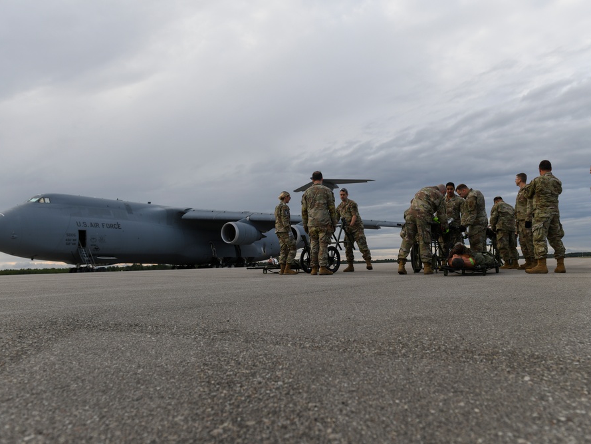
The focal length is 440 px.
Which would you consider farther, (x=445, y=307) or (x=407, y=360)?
(x=445, y=307)

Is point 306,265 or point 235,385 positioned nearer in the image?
point 235,385

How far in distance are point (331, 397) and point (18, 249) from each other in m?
15.0

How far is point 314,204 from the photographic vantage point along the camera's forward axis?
792cm

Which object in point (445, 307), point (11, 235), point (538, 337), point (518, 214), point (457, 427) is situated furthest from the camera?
point (11, 235)

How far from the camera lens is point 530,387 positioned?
115 cm

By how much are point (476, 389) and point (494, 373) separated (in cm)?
17

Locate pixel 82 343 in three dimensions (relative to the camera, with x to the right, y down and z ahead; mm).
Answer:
(-891, 506, 1856)

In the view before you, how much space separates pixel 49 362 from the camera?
1532mm

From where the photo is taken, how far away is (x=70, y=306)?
319 cm

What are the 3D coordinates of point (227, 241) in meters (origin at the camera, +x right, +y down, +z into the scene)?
(-2.66, 0.78, 17.17)

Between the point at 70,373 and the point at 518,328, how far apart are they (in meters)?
1.79

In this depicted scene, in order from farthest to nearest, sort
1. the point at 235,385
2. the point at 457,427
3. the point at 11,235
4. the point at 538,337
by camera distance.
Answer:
1. the point at 11,235
2. the point at 538,337
3. the point at 235,385
4. the point at 457,427

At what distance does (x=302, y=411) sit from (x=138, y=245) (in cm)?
1665

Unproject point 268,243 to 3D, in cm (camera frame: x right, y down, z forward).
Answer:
(-137, 108, 2225)

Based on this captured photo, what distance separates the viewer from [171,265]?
24.1 metres

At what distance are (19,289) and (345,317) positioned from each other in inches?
177

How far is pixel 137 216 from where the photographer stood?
17.1 meters

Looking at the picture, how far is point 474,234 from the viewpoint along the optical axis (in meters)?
8.36

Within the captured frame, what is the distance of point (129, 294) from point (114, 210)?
526 inches

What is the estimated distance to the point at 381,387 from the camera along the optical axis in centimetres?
118

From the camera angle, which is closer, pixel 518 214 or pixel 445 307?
pixel 445 307

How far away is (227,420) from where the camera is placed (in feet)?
3.26
